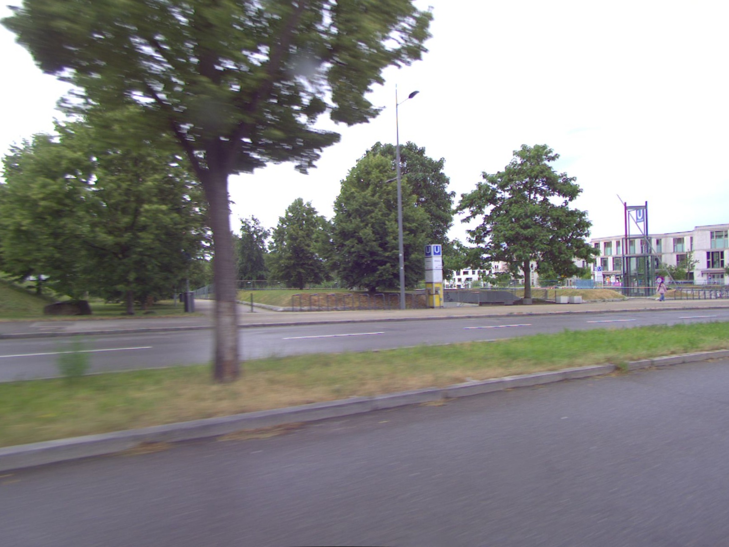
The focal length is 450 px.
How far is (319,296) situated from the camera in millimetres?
25185

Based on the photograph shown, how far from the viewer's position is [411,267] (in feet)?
95.7

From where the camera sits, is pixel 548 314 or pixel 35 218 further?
pixel 548 314

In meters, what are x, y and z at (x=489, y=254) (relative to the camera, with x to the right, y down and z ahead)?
(8.86, -1.33, 32.36)

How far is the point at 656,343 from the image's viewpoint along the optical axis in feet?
30.8

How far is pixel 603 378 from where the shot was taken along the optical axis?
268 inches

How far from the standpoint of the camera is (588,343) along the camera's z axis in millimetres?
8933

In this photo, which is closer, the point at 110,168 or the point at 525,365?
the point at 525,365

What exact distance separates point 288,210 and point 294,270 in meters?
6.22

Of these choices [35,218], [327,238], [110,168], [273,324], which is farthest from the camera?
[327,238]

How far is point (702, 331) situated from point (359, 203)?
18.4m

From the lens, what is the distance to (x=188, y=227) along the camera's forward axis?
15.9 meters

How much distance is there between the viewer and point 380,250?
87.5ft

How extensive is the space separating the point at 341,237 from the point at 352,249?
1.19m

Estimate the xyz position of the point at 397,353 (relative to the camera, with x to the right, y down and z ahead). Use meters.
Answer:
(0.56, 1.34, 7.87)

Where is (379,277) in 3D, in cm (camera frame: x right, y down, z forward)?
(87, 25, 2661)

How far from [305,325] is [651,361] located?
8.93 meters

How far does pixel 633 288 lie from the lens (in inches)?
2343

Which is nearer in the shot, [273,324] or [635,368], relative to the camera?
[635,368]

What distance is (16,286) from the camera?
23.8 metres

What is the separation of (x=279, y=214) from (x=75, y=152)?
28877mm

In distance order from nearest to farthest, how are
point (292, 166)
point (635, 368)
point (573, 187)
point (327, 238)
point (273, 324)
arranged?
point (292, 166), point (635, 368), point (273, 324), point (327, 238), point (573, 187)

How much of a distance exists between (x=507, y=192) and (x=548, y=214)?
16.5ft
